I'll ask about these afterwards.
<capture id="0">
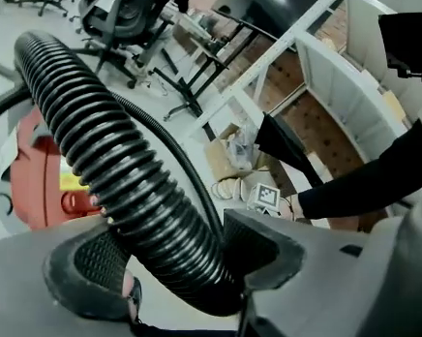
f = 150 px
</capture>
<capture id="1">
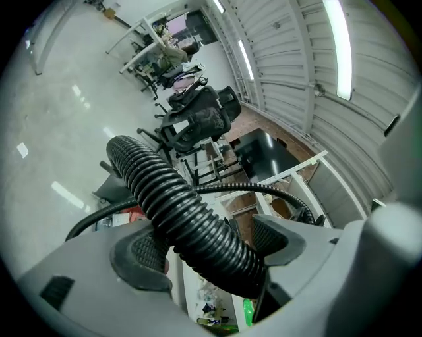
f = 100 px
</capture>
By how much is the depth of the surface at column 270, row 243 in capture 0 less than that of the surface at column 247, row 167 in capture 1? 1321 mm
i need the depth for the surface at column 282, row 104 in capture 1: 2206 mm
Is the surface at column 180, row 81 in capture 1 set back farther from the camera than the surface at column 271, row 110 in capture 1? no
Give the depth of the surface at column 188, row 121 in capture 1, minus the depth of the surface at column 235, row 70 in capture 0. -443 mm
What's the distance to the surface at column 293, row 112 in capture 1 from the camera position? 1941 mm
